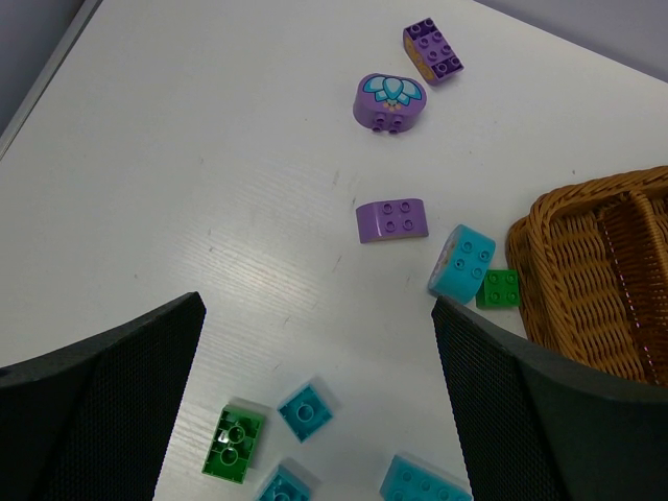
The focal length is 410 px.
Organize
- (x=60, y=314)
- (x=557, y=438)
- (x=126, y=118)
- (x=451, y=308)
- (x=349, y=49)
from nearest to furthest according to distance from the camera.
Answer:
(x=557, y=438) → (x=451, y=308) → (x=60, y=314) → (x=126, y=118) → (x=349, y=49)

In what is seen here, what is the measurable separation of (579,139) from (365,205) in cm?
23.6

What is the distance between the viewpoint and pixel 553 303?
30.5 cm

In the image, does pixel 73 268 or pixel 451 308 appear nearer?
pixel 451 308

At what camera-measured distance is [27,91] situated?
38.3 centimetres

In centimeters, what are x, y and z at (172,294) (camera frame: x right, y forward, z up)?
(-13.3, 33.8, -3.5)

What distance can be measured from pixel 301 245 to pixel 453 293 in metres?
0.13

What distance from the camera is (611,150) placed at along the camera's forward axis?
1.336 ft

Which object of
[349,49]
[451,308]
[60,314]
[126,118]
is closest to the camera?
[451,308]

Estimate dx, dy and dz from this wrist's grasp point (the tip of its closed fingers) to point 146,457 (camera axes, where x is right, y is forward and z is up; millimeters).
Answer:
(-43, -43, -36)

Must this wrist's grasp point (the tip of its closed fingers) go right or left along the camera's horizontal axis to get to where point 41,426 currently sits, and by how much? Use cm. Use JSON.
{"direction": "left", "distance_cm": 4.3}

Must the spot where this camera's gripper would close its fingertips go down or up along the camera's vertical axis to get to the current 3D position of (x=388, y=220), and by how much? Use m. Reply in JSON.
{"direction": "up", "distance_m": 0.045}

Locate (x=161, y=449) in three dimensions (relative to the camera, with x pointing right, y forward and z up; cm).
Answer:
(-4.9, 11.6, -5.6)

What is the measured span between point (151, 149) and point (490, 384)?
0.35 metres

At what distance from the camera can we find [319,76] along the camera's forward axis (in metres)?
0.39

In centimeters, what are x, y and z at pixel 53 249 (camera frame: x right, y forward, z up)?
(-23.2, 33.7, 0.3)

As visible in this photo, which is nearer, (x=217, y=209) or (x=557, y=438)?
(x=557, y=438)

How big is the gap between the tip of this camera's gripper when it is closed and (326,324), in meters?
0.20

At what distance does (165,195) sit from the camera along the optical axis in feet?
1.16

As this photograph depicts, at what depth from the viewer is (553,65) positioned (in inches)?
16.56

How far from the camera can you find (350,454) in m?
0.33

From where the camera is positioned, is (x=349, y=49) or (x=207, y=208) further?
(x=349, y=49)

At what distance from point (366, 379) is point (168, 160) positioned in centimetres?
25.7

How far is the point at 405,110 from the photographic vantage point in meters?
0.36

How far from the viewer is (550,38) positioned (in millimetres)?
426

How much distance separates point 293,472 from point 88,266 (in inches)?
9.32

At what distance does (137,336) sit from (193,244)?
0.26 meters
